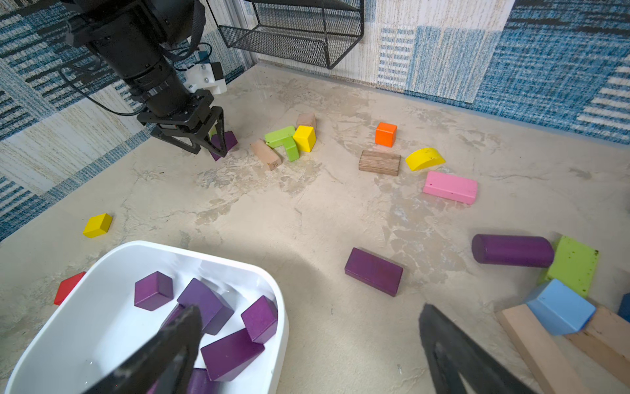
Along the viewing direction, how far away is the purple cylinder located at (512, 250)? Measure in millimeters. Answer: 227mm
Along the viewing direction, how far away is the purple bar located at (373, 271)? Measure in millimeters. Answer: 251mm
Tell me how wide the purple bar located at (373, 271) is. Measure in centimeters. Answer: 3.3cm
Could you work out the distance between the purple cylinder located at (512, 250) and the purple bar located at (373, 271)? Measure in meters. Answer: 0.141m
